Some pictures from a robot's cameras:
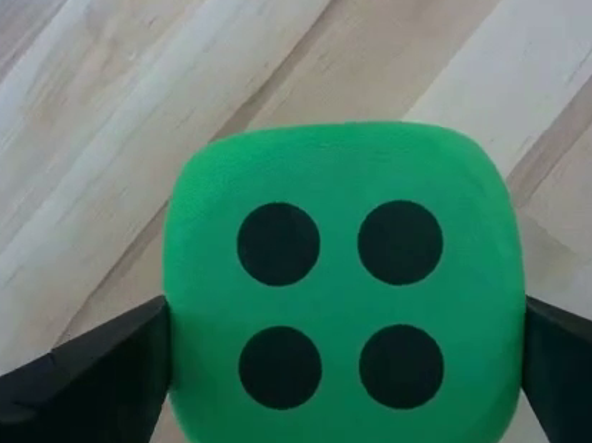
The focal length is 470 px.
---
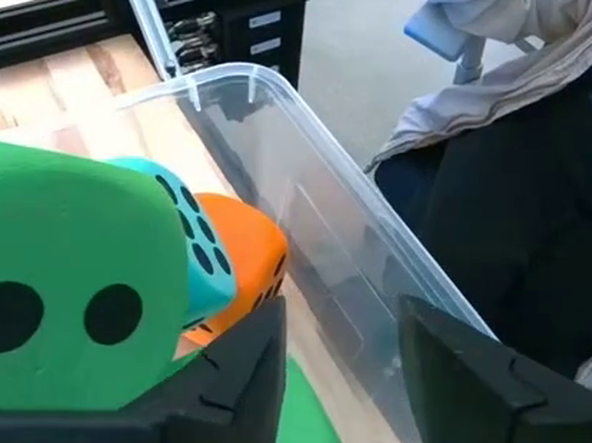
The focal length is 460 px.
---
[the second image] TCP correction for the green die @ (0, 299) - 0.078 m left, 0.006 m up
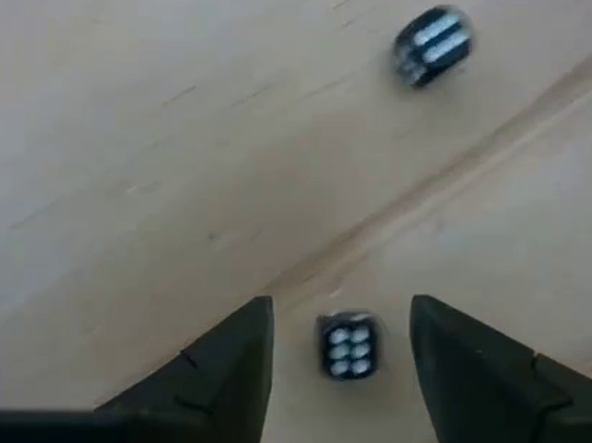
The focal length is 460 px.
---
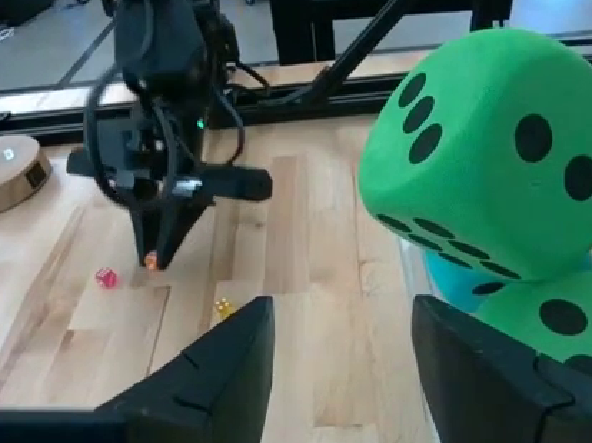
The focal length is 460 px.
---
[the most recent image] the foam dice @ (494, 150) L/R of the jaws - right
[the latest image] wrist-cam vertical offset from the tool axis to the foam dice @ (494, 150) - 0.028 m up
